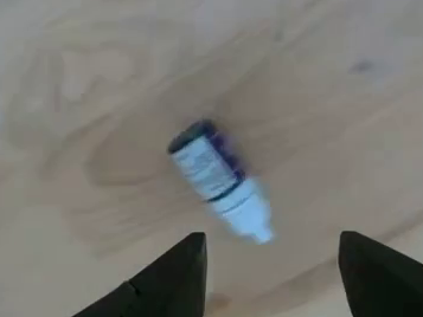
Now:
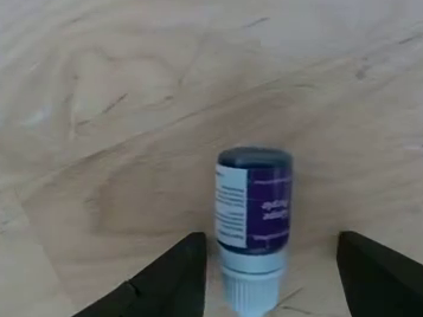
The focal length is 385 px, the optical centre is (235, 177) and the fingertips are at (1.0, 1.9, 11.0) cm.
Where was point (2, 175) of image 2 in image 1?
[13, 153]
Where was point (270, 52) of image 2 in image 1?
[207, 28]
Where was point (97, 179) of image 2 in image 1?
[90, 145]
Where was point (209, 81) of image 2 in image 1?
[163, 57]
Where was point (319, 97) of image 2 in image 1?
[249, 58]
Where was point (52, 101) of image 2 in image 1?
[45, 90]
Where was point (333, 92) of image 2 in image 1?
[260, 52]
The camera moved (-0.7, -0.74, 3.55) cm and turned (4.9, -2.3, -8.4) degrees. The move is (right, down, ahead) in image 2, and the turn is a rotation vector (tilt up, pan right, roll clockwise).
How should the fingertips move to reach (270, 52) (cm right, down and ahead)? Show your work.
Match in image 1: (207, 28)
Lens distortion: small
With the camera's turn undone = (207, 28) rotated by (-4.9, 2.3, 8.4) degrees = (242, 63)
Disparity in x = 242 − 270 = -28 px
Pixels from centre = 242 − 235 = 7 px
Depth = (focal length × move right − pixels from centre × move ahead) / disparity = (385 × (-0.7) − 7 × 3.55) / (-28) = (-269.5 − 24.85) / (-28) = -294.35 / (-28) = 10.5 cm
Right of the camera = (x − centre x) × depth / focal length = (270 − 235) × 10.5 / 385 = 1.0 cm
Down from the camera = (y − centre y) × depth / focal length = (52 − 177) × 10.5 / 385 = -3.4 cm
Offset = (right, down, depth) − fingertips = (1.0, -3.4, 10.5) − (1.0, 1.9, 11.0) = (0.0, -5.3, -0.5) cm
Is that point where the fingertips would close? no
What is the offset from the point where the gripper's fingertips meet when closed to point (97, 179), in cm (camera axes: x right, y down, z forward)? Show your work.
Match in image 1: (90, 145)
Lens distortion: small
With the camera's turn undone = (90, 145) rotated by (-4.9, 2.3, 8.4) degrees = (112, 159)
Disparity in y = 159 − 179 = -20 px
Pixels from centre = 159 − 177 = -18 px
Depth = (focal length × move down − pixels from centre × move ahead) / disparity = (385 × (-0.74) − (-18) × 3.55) / (-20) = (-284.9 − (-63.9)) / (-20) = -221 / (-20) = 11.1 cm
Right of the camera = (x − centre x) × depth / focal length = (97 − 235) × 11.1 / 385 = -4.0 cm
Down from the camera = (y − centre y) × depth / focal length = (179 − 177) × 11.1 / 385 = 0.1 cm
Offset = (right, down, depth) − fingertips = (-4.0, 0.1, 11.1) − (1.0, 1.9, 11.0) = (-5.0, -1.8, 0.1) cm
Is that point where the fingertips would close? maybe
